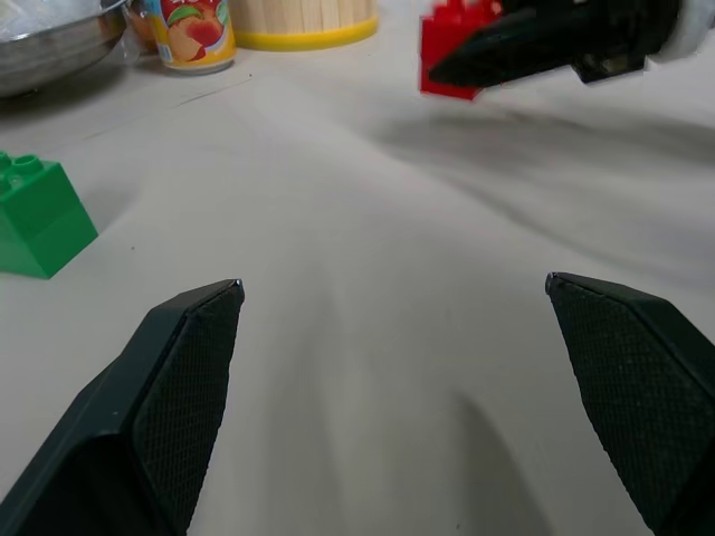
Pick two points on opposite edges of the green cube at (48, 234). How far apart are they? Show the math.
Physical size ≈ 4.7 cm
Edges: (48, 162), (48, 277)
Apparent size = 277 - 162 = 115 px
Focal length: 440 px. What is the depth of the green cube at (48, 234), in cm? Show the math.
Depth = focal length · physical size / apparent size = 440 · 4.7 / 115 = 18.0 cm
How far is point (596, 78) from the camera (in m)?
0.201
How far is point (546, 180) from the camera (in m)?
0.216
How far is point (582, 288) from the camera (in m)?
0.090
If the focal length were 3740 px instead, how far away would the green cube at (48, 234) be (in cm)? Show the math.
Depth = focal length · physical size / apparent size = 3740 · 4.7 / 115 = 152.9 cm
